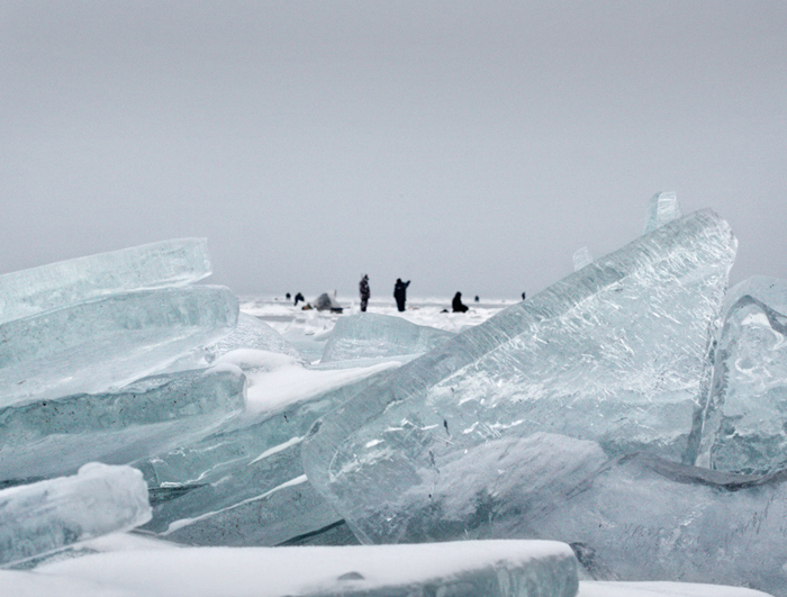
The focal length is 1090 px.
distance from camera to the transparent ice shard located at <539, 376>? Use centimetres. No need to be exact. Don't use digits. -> two hundred sixty-two centimetres
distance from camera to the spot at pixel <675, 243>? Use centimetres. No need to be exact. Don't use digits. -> two hundred seventy-two centimetres
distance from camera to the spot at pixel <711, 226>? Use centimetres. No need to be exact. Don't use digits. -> two hundred seventy-six centimetres
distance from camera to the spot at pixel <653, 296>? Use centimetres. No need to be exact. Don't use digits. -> two hundred sixty-nine centimetres
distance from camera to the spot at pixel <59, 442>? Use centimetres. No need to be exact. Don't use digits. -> two hundred sixty-two centimetres
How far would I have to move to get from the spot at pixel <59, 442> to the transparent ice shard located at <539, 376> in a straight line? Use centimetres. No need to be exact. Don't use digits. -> one hundred sixteen centimetres
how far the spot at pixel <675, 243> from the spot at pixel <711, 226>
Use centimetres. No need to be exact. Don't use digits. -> eleven centimetres
